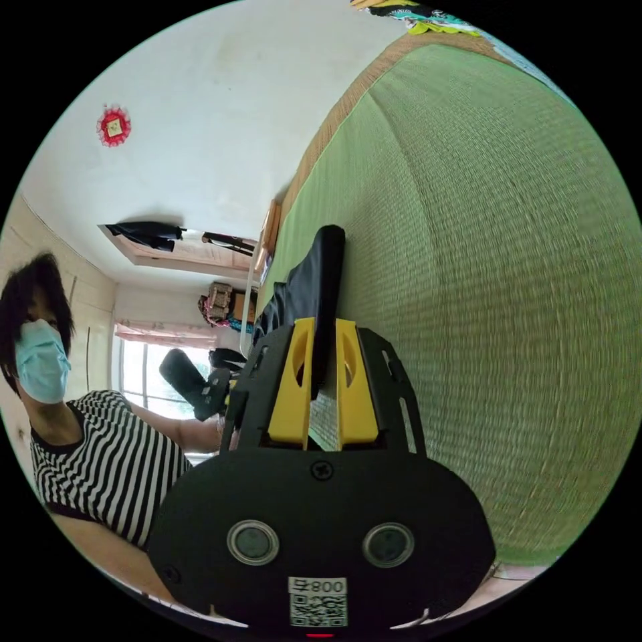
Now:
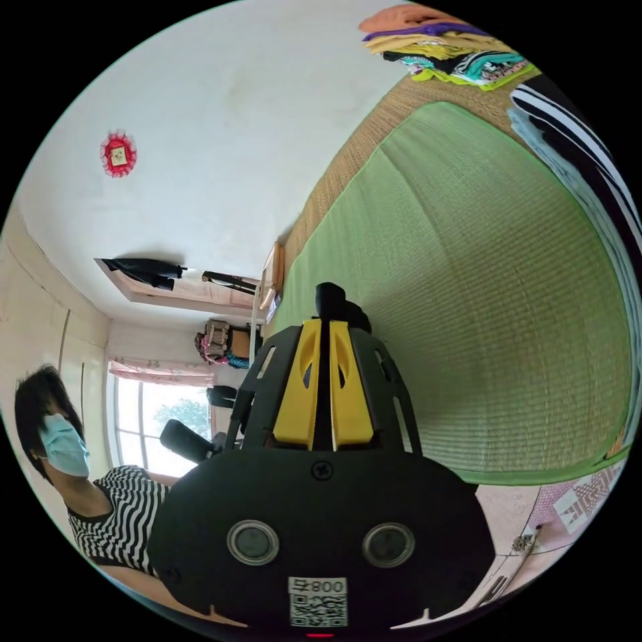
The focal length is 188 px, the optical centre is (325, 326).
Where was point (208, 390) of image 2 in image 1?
[210, 353]
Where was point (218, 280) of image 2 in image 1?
[218, 241]
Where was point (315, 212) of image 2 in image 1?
[307, 166]
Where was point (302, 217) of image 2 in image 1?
[297, 173]
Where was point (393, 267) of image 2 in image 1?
[359, 206]
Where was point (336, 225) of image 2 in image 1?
[319, 175]
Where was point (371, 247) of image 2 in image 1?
[342, 190]
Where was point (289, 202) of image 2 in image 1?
[285, 159]
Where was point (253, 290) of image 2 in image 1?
[251, 251]
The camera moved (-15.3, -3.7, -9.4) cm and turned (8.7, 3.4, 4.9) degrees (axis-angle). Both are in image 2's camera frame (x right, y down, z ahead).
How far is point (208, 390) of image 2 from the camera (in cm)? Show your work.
Match in image 1: (210, 353)
Lens distortion: too large to triangulate
Depth by eye ≈ 374.9 cm
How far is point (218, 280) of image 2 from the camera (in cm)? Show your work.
Match in image 1: (218, 241)
Lens distortion: too large to triangulate
Depth by eye ≈ 198.7 cm
